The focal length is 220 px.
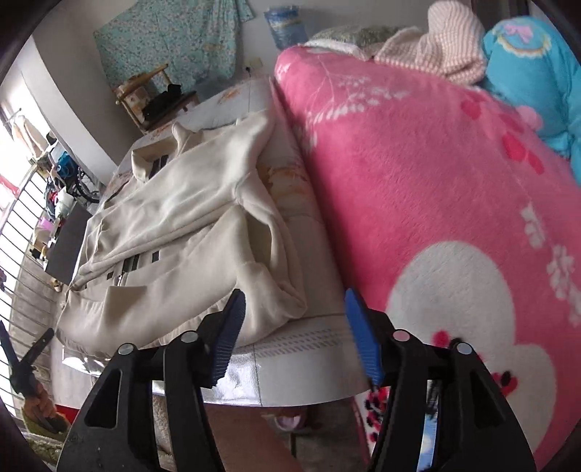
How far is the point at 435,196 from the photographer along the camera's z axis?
0.498ft

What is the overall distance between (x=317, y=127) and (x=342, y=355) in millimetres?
275

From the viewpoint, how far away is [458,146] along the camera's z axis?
0.177 metres

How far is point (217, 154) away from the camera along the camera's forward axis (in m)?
0.309

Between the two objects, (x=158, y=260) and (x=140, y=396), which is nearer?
(x=140, y=396)

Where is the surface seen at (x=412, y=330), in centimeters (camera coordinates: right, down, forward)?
(7.4, 5.9, 11.9)

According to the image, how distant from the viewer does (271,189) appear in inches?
9.31

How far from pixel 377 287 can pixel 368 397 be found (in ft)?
0.313

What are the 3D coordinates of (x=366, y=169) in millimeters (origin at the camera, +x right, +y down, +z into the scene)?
(65, -64, 195)

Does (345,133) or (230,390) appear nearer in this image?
(230,390)

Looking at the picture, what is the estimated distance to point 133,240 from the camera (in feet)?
0.863

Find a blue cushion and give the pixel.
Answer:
[537, 84]

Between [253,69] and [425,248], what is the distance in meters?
2.022

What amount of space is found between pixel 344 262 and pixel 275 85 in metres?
0.601

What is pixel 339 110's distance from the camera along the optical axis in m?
0.261

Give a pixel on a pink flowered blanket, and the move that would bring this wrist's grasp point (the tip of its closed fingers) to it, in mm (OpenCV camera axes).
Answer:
(453,200), offset (125, -67, 16)

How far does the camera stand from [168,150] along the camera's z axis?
1.365 ft

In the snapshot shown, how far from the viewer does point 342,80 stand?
319 mm

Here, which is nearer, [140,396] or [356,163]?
[140,396]
